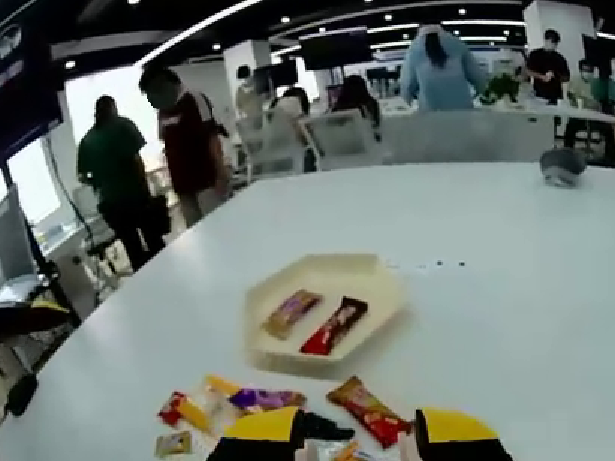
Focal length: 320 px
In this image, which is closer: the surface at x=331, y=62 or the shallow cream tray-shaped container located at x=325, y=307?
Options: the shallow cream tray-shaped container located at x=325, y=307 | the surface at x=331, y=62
the shallow cream tray-shaped container located at x=325, y=307
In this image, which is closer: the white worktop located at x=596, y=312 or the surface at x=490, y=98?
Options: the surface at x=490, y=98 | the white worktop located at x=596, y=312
the white worktop located at x=596, y=312
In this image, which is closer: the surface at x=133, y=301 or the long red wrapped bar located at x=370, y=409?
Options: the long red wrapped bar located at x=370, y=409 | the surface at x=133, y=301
the long red wrapped bar located at x=370, y=409
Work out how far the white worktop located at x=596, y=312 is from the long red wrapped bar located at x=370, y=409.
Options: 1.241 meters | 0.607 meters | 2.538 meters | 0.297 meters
0.297 meters
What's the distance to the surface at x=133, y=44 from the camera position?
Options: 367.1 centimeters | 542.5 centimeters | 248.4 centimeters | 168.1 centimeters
367.1 centimeters
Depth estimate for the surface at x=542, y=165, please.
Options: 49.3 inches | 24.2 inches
24.2 inches
